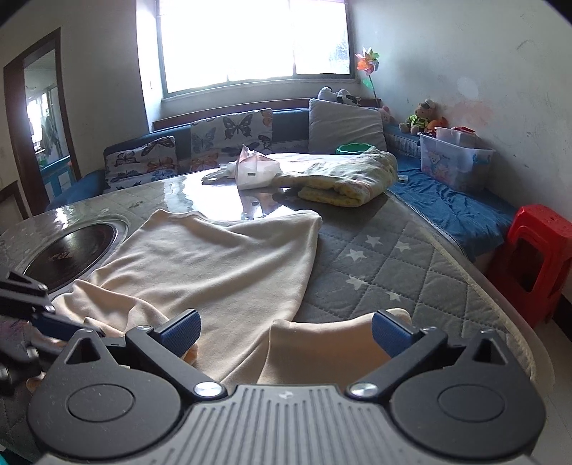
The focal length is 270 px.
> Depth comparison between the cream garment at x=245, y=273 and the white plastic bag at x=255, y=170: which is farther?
white plastic bag
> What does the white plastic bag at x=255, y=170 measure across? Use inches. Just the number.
2.9
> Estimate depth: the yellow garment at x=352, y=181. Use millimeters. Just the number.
386
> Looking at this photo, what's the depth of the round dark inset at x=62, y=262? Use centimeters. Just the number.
34.9
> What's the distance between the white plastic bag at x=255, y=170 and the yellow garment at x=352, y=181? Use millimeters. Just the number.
192
